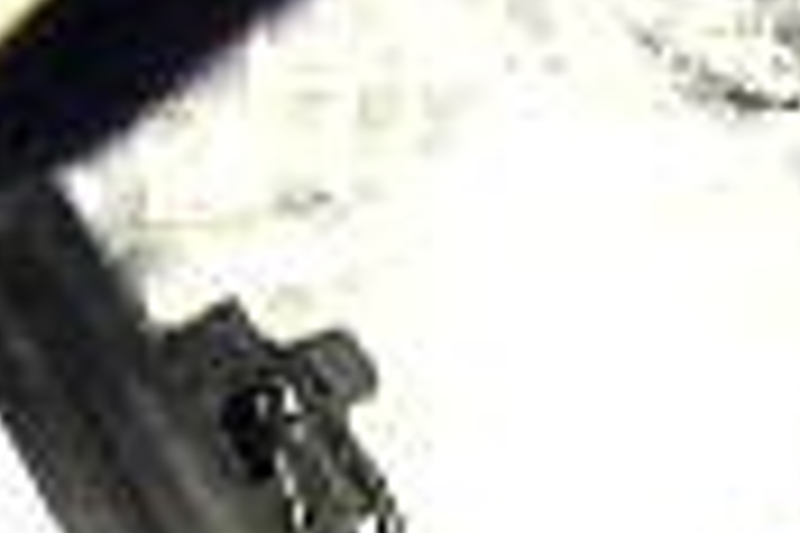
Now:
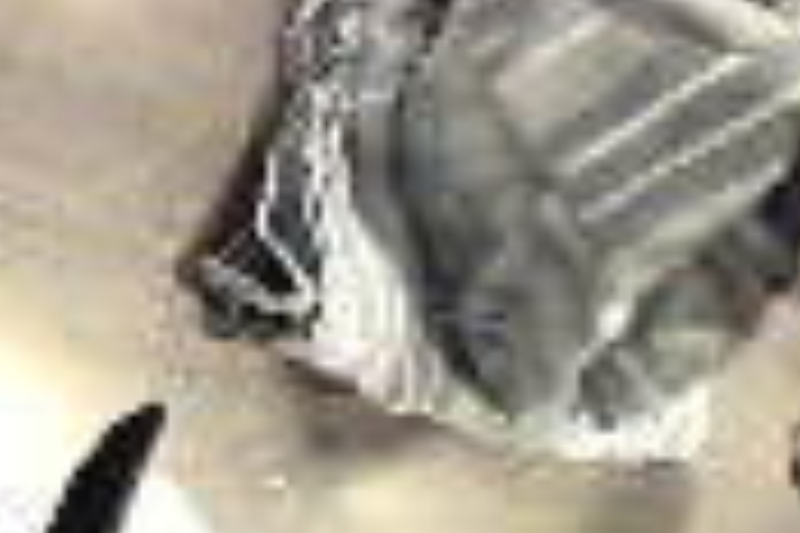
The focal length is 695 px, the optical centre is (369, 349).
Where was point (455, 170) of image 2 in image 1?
moved
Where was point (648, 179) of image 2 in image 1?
moved
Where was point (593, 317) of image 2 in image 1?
moved
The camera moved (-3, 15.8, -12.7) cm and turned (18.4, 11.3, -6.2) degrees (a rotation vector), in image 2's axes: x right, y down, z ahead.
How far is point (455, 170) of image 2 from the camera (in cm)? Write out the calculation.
Match in image 1: it moved, so can't triangulate
Estimated depth ≈ 24.7 cm
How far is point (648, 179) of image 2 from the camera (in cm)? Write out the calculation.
Match in image 1: it moved, so can't triangulate
Estimated depth ≈ 21.0 cm
